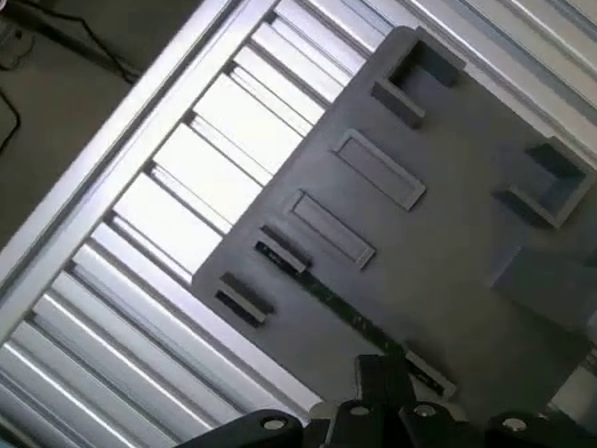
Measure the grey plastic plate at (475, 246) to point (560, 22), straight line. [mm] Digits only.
149

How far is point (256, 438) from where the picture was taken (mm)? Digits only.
97

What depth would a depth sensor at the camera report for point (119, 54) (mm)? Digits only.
1184

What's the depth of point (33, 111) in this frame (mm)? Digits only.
1238

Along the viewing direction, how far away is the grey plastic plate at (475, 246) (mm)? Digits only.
309

